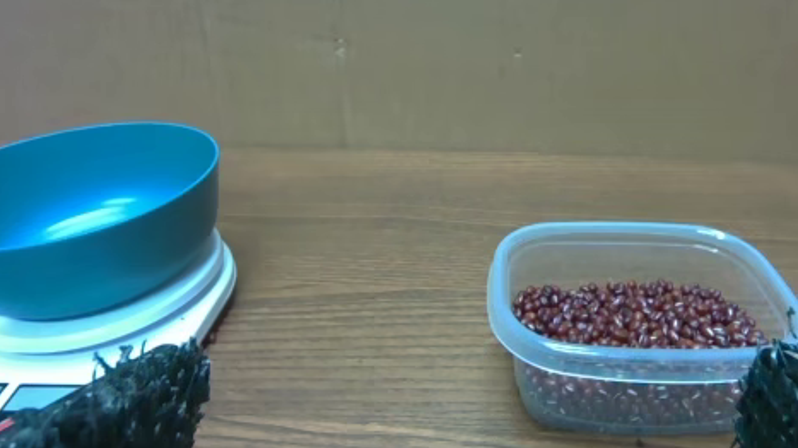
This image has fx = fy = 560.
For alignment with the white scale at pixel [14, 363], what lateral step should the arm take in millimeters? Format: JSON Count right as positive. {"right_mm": -261}
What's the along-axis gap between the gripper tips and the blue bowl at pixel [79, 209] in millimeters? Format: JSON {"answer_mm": 282}
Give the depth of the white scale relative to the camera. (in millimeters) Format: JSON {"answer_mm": 307}
